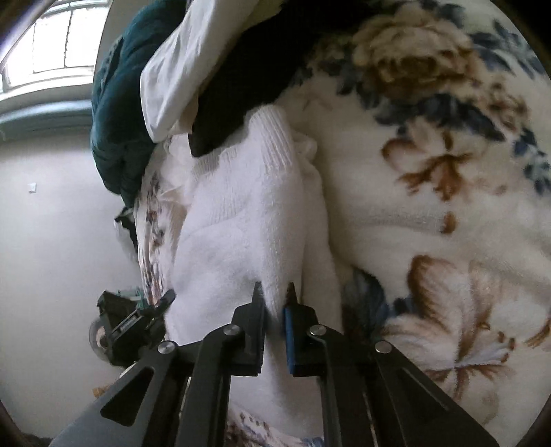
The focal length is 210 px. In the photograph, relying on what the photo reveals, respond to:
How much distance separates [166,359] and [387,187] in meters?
0.15

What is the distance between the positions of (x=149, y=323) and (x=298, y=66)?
0.42m

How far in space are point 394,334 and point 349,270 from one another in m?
0.06

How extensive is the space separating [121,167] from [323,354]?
847mm

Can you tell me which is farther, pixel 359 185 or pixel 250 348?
pixel 359 185

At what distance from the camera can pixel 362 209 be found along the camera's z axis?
136 mm

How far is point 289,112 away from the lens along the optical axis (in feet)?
0.54

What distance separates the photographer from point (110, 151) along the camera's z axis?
473mm

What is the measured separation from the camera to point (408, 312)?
0.383 ft

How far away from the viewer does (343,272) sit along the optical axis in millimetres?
151

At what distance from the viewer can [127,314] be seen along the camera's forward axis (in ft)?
0.92

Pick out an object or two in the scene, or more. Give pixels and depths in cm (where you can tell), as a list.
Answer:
- flowered blanket (430,206): 10.2 cm
- white knitted garment (248,220)

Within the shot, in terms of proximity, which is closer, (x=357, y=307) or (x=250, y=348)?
(x=250, y=348)

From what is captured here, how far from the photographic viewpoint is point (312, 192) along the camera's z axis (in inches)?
5.71

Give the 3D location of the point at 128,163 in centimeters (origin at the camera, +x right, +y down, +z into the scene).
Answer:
(-51.6, -24.4, 59.8)

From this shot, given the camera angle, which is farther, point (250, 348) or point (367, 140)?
point (367, 140)

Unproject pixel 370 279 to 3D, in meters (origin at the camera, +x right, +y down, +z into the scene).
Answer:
(0.069, 0.034, 0.136)

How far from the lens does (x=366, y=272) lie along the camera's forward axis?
0.454 ft
